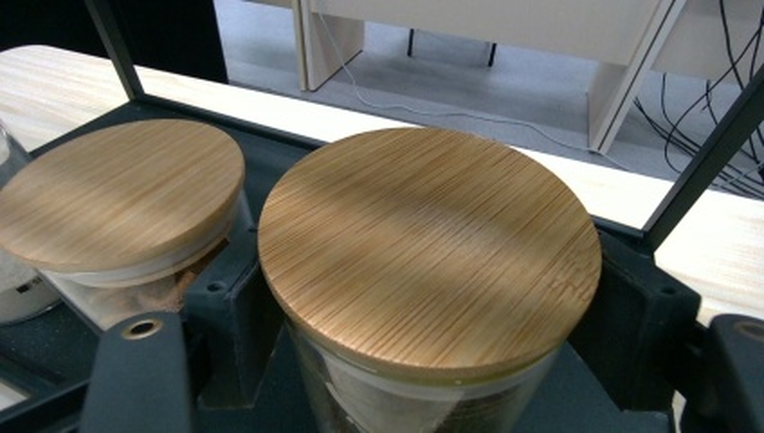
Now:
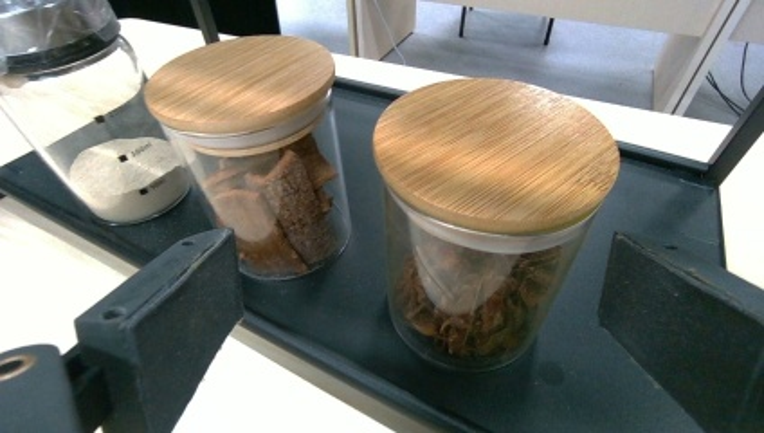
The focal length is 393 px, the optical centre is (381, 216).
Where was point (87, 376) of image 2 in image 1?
on the gripper
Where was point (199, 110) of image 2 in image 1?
[61, 243]
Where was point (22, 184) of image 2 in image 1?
out of view
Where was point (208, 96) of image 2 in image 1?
[77, 218]
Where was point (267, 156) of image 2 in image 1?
[160, 282]
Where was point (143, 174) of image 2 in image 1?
[21, 269]
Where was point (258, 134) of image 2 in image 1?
[143, 265]
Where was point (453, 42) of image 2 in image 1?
[402, 61]
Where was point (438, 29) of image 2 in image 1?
[388, 48]
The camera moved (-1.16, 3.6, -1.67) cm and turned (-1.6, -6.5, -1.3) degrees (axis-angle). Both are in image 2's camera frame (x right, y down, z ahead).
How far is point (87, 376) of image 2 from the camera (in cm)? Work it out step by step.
Match in image 1: it moves with the camera, so can't triangulate
Depth ≈ 5.0 cm
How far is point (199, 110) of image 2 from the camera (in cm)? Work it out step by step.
Match in image 1: (61, 243)
Lens distortion: small
Without the rotation = (61, 243) rotated by (1.6, 6.5, 1.3) degrees = (129, 224)
Parallax in y = 224 - 110 = 114 px
Pixels from centre = 224 - 216 = 8 px
Depth = (focal length × move down - pixels from centre × move ahead) / parallax = (393 × 3.6 - 8 × (-1.67)) / 114 = (1414.8 - (-13.36)) / 114 = 1428.16 / 114 = 12.5 cm
